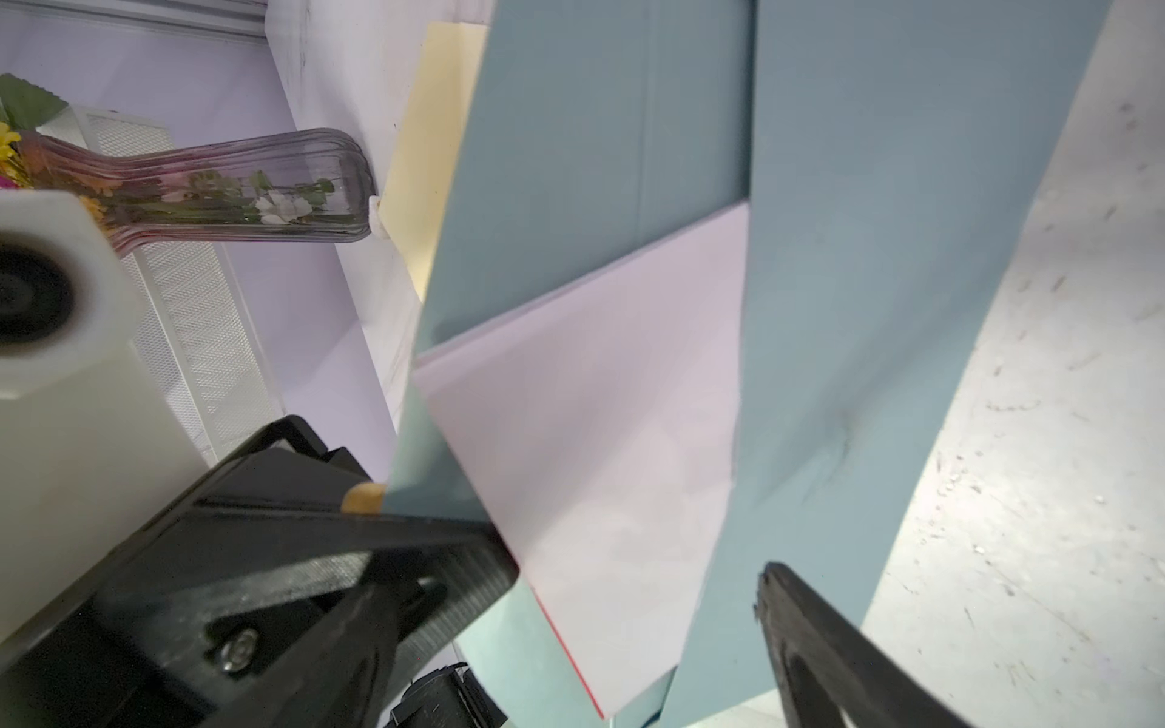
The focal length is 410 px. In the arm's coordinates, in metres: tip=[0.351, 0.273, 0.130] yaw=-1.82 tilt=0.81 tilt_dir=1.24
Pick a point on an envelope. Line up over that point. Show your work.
Envelope: at (883, 188)
Spot straight below the gripper: (782, 405)
Gap right in the image ≈ 0.026 m
Gap up in the image ≈ 0.080 m
Image right, in the arm's axes = (cos(yaw), sin(yaw)) = (cos(-1.82), sin(-1.82)) = (-0.247, -0.969)
Image up, in the arm's axes = (-sin(yaw), cos(yaw)) = (0.969, -0.247)
Move = gap right × image right + gap up × image up = 0.026 × (-0.247, -0.969) + 0.080 × (0.969, -0.247) = (0.071, -0.045) m
Goal = tip + move = (0.351, 0.273) + (0.071, -0.045) = (0.422, 0.228) m
Length of the move = √(0.071² + (-0.045)²) = 0.084 m
Lined up before moving (within 0.02 m)? 0.084 ≥ 0.02, so no
